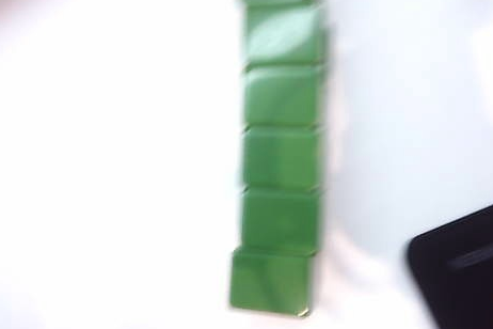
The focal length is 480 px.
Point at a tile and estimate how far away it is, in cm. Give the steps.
Location: (269, 281)
Endpoints: (232, 277), (309, 287)
Span in the image = √((309 - 232)² + (287 - 277)²) = 78 px
Physical span ≈ 4.1 cm
Depth = focal length × physical span / span in the image = 480 × 4.1 / 78 = 25.2 cm
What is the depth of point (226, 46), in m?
0.31
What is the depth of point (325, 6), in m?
0.29
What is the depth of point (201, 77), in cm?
30.8
